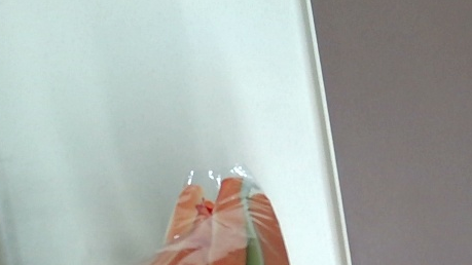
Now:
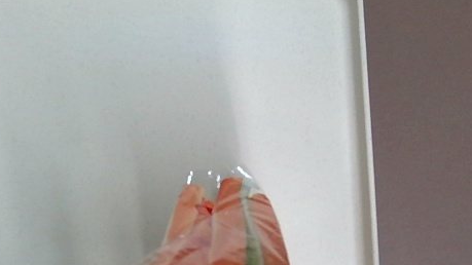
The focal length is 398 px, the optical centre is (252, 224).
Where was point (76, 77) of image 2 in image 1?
[91, 35]
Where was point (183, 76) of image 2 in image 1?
[170, 23]
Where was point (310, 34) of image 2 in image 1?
out of view
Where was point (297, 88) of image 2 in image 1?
[259, 21]
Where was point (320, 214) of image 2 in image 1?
[287, 117]
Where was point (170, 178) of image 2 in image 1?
[169, 102]
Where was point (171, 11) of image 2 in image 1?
out of view
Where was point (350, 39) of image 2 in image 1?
out of view
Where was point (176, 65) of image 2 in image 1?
[164, 15]
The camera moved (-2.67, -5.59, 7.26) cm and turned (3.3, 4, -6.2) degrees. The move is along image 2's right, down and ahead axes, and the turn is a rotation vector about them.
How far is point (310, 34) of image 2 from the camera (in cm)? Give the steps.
Same point in image 1: out of view, so can't triangulate
Depth by eye ≈ 23.4 cm
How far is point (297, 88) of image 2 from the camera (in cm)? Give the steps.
Same point in image 1: (259, 21)
Lens distortion: small
With the camera's turn undone = (259, 21) rotated by (-3.3, -4, 6.2) degrees = (252, 50)
Shift in x = 252 - 297 = -45 px
Pixels from centre = 252 - 252 = 0 px
Depth = (focal length × move right - pixels from centre × move ahead) / shift = (398 × (-2.67) - 0 × 7.26) / (-45) = (-1062.66 - 0) / (-45) = -1062.66 / (-45) = 23.6 cm
